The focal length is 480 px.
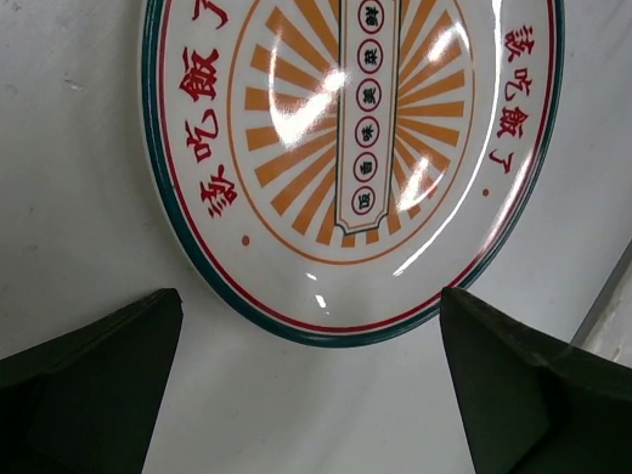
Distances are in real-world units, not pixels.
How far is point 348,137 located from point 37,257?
102 millimetres

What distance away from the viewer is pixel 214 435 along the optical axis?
0.176 metres

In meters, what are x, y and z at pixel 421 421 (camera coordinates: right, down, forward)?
(0.057, 0.100, 0.254)

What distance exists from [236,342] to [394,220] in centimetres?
7.7

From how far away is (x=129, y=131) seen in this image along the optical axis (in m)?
0.131

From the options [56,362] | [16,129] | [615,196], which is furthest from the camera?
[615,196]

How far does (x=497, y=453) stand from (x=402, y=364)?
132 mm

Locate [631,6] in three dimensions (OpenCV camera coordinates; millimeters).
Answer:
(171, -125, 254)

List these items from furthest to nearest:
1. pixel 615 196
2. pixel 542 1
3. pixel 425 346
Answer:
1. pixel 615 196
2. pixel 425 346
3. pixel 542 1

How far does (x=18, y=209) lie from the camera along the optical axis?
12.1 centimetres

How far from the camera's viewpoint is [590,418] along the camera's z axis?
0.210ft

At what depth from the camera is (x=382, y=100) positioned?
6.66 inches

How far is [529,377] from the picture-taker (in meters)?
0.083

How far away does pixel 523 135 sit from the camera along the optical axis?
0.697ft

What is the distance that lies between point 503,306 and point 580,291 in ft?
0.299

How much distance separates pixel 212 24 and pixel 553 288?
0.858 feet

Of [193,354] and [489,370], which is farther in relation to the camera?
[193,354]

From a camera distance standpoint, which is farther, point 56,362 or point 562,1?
point 562,1

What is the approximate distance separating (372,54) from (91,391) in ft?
0.431

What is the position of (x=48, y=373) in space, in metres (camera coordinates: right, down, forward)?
(-0.047, 0.024, 0.083)

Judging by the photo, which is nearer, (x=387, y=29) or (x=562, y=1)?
(x=387, y=29)

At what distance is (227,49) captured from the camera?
13.2cm

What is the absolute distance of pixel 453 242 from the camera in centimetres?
21.2
